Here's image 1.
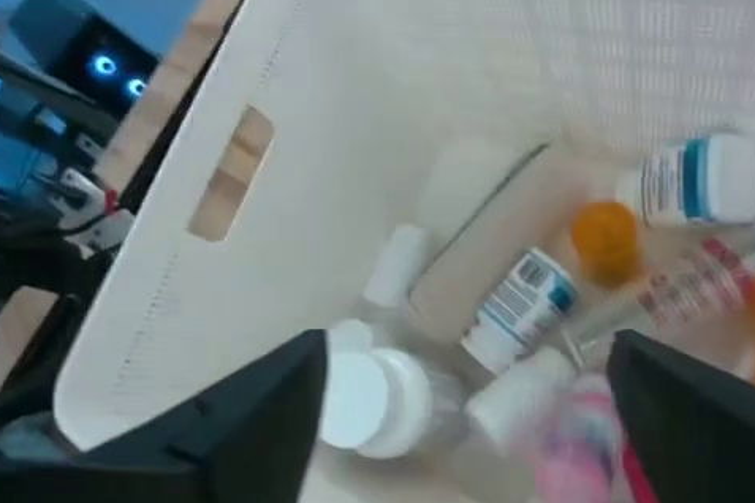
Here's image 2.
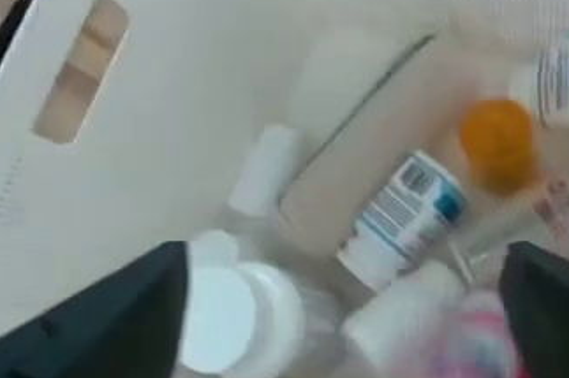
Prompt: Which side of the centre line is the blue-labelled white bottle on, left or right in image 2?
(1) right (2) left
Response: 1

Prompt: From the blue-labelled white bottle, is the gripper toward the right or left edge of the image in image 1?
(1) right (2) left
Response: 2

